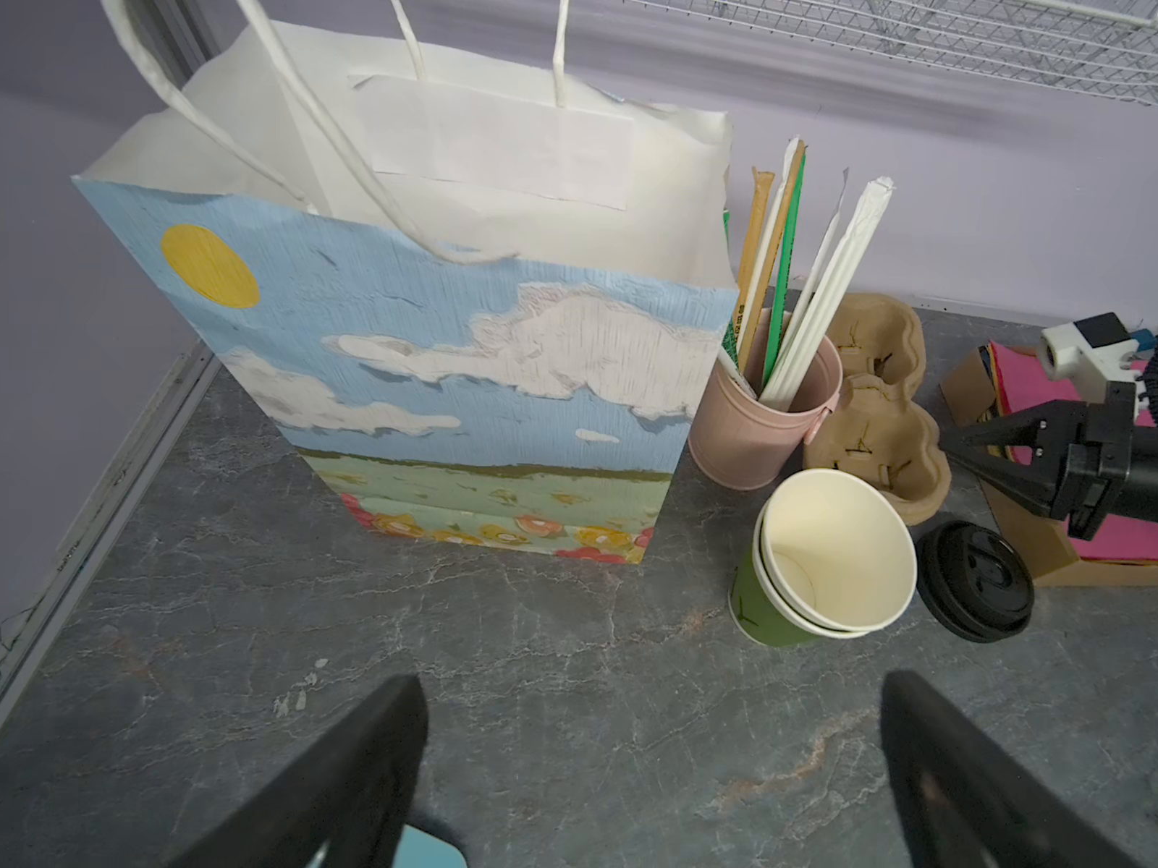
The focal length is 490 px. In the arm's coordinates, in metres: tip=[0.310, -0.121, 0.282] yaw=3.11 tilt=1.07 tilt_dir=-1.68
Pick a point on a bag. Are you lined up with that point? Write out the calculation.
Bag: at (453, 179)
Spot straight below the gripper: (574, 765)
Gap right in the image ≈ -0.091 m
Gap up in the image ≈ 0.237 m
Image right, in the arm's axes = (cos(yaw), sin(yaw)) = (cos(3.11), sin(3.11)) = (-1.000, 0.032)
Image up, in the arm's axes = (-sin(yaw), cos(yaw)) = (-0.032, -1.000)
Move = gap right * image right + gap up * image up = -0.091 * (-1.000, 0.032) + 0.237 * (-0.032, -1.000) = (0.083, -0.240) m
New position = tip + move = (0.310, -0.121) + (0.083, -0.240) = (0.393, -0.361) m
Distance to move = sqrt(0.083^2 + (-0.240)^2) = 0.254 m
Lined up (within 0.02 m)? 0.254 >= 0.02, so no
